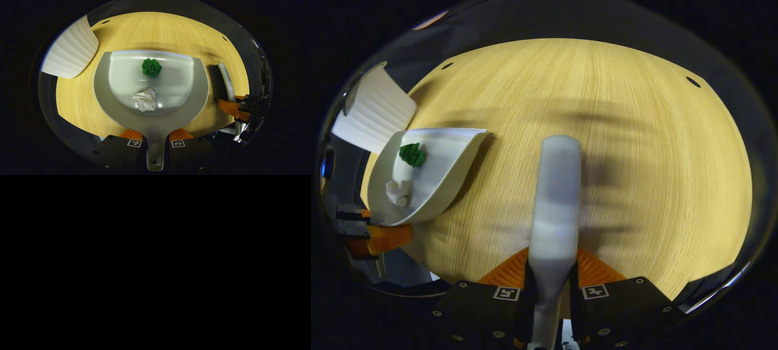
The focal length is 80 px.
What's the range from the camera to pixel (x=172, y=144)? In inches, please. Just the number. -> 2.4
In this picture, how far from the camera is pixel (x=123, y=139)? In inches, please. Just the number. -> 2.5
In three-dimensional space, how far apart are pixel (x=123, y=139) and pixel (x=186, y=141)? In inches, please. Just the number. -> 2.7
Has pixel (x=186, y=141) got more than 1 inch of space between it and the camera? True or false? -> true
